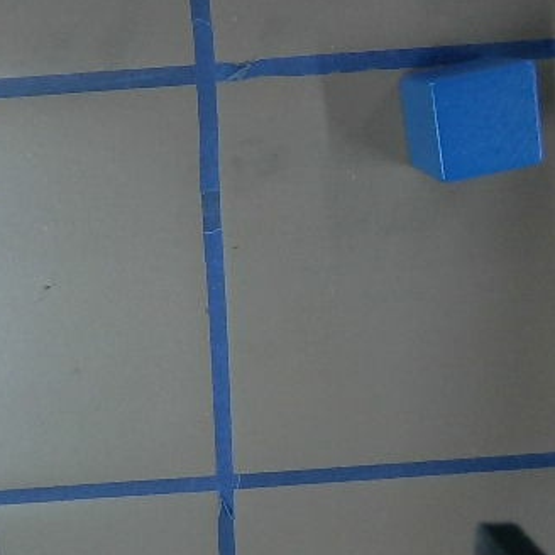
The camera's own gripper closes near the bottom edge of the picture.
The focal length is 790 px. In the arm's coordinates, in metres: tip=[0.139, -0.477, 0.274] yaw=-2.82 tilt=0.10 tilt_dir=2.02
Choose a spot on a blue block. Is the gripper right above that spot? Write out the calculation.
Blue block: at (471, 114)
Going straight down, the gripper lands at: (189, 263)
Offset right in the picture ≈ 0.130 m
Offset up in the picture ≈ 0.079 m
Picture right, in the arm's axes = (cos(yaw), sin(yaw)) = (cos(-2.82), sin(-2.82)) = (-0.949, -0.316)
Picture up, in the arm's axes = (-sin(yaw), cos(yaw)) = (0.316, -0.949)
Move = offset right × picture right + offset up × picture up = 0.130 × (-0.949, -0.316) + 0.079 × (0.316, -0.949) = (-0.098, -0.116) m
New position = tip + move = (0.139, -0.477) + (-0.098, -0.116) = (0.041, -0.593) m
Length of the move = √((-0.098)² + (-0.116)²) = 0.152 m
Lined up (within 0.02 m)? 0.152 ≥ 0.02, so no
